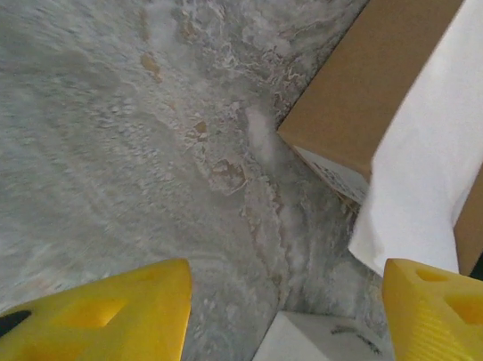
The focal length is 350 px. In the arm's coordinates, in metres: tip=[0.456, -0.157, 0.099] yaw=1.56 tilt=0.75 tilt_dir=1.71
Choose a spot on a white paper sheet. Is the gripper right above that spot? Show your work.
White paper sheet: pixel (442, 133)
Spot straight below the gripper: (161, 185)
Gap right in the picture ≈ 0.187 m
Gap up in the picture ≈ -0.009 m, ignoring height (the point only appears above the landing spot because of the viewpoint)
Picture right, in the arm's axes = (cos(yaw), sin(yaw)) = (cos(1.56), sin(1.56)) = (0.011, 1.000)
Picture up, in the arm's axes = (-sin(yaw), cos(yaw)) = (-1.000, 0.011)
Move = gap right × picture right + gap up × picture up = 0.187 × (0.011, 1.000) + (-0.009) × (-1.000, 0.011) = (0.011, 0.187) m
New position = tip + move = (0.456, -0.157) + (0.011, 0.187) = (0.467, 0.030) m
Distance to move = √(0.011² + 0.187²) = 0.187 m
Lined up (within 0.02 m)? 0.187 ≥ 0.02, so no
